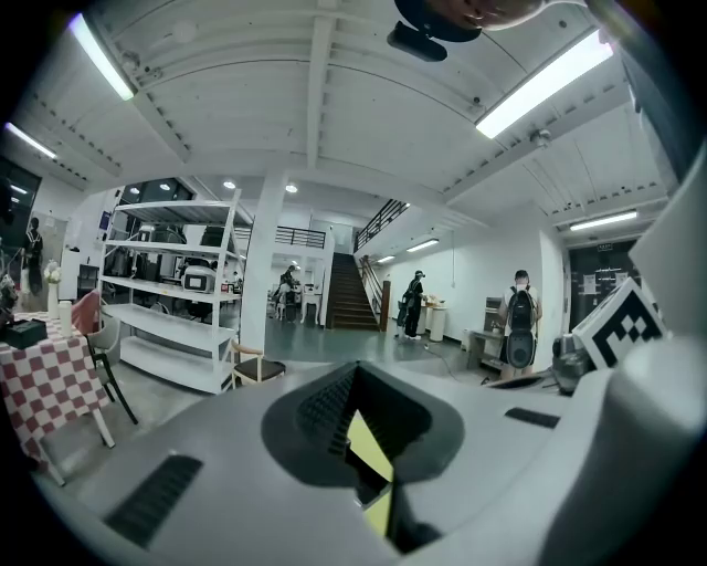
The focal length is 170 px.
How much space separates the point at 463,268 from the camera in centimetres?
308.8

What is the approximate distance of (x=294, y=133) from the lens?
55.41 inches

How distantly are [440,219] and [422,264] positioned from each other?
5.548 ft

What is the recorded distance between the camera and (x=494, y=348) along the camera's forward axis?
217.4 centimetres

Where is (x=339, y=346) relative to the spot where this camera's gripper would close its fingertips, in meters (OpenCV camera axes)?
(-0.235, 0.955, 2.365)

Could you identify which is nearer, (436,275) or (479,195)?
(479,195)

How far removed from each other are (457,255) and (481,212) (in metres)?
1.078

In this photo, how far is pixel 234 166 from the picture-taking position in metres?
1.539

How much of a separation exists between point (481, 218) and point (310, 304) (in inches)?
165.39

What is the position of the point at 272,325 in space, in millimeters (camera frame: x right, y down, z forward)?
(-1621, 869, 3038)

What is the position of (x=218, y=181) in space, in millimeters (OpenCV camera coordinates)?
(-4472, -3286, 4065)

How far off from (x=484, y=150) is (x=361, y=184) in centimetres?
151.7

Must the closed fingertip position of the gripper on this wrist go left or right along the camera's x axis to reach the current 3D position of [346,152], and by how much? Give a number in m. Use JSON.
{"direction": "left", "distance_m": 0.104}

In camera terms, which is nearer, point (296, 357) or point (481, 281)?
point (296, 357)

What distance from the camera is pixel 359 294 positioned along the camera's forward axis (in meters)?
4.296

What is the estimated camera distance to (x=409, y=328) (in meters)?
3.305

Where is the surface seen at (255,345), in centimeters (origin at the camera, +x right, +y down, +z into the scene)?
(-107.3, 69.6, 159.4)

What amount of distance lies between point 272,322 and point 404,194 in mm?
3458

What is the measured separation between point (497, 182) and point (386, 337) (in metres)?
3.217

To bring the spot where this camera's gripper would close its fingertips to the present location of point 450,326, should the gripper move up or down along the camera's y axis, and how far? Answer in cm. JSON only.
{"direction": "down", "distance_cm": 92.2}

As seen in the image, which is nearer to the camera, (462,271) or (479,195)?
(479,195)

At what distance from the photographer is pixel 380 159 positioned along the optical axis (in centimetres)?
177.3

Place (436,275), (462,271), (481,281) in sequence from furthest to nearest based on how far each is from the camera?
(436,275) → (462,271) → (481,281)

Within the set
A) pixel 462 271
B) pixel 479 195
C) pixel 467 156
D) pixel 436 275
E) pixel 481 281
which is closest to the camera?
pixel 467 156

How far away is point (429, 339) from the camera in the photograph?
3.239 m

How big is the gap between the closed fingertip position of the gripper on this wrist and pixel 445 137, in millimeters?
2123

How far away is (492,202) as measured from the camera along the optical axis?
2.067 m
